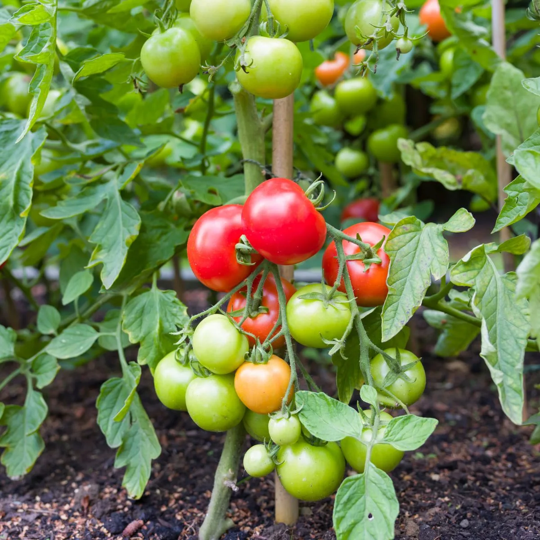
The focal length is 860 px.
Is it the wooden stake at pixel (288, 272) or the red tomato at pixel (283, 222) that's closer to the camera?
The red tomato
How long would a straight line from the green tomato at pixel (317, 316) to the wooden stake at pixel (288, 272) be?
14.6 centimeters
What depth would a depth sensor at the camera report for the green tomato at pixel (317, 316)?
75.6 centimeters
